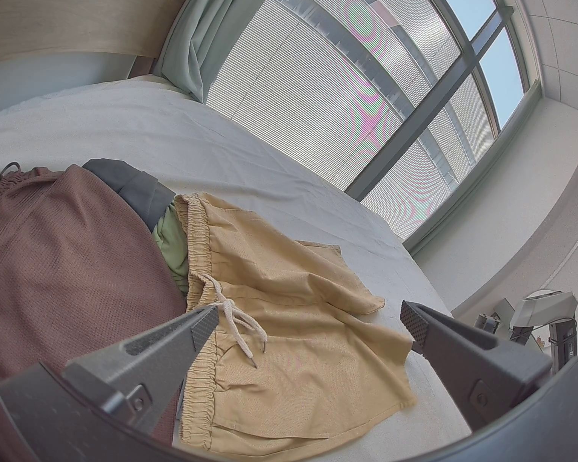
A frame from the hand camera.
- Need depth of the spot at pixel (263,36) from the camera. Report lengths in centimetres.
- 72.3 centimetres
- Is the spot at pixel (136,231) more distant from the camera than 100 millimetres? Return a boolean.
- true
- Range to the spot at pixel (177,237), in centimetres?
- 24.6 centimetres
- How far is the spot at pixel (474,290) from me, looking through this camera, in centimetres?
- 133.5 centimetres
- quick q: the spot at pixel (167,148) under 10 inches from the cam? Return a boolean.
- false
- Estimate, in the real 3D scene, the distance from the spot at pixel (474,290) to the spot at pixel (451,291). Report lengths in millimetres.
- 235 millimetres
